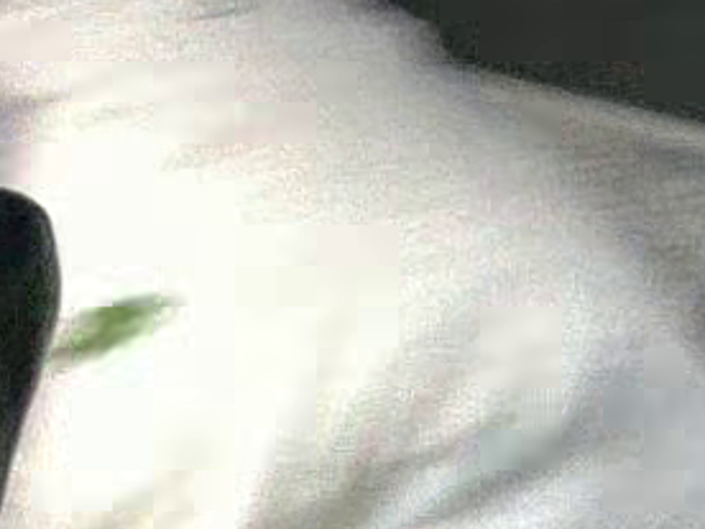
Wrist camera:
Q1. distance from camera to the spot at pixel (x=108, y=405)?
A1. It's 17.8 inches away.

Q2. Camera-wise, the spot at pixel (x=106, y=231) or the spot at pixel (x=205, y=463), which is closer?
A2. The spot at pixel (x=205, y=463) is the nearer one.

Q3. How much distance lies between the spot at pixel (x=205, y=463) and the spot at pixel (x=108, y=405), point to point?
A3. Somewhere around 2.0 inches.

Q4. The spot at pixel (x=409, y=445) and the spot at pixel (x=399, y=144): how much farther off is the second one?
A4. 3.1 inches.

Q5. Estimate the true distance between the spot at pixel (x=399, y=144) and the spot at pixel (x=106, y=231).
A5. Around 6.2 inches, point to point.

